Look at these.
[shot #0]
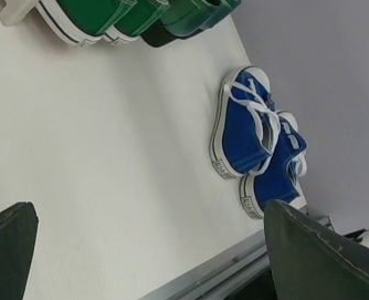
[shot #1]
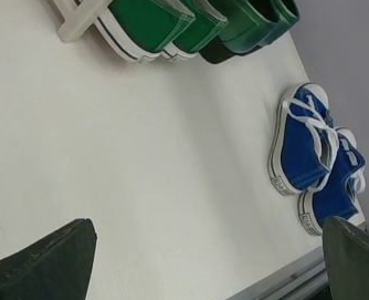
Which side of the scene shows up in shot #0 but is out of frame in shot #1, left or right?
right
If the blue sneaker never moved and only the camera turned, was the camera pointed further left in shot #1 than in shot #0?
yes
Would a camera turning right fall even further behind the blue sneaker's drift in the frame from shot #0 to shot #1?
no
